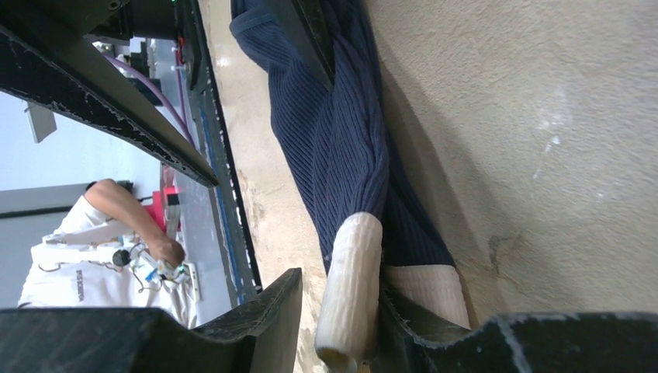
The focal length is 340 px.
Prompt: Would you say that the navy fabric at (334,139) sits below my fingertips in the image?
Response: no

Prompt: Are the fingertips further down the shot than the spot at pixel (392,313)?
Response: no

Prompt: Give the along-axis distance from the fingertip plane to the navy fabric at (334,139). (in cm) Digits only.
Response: 2.8

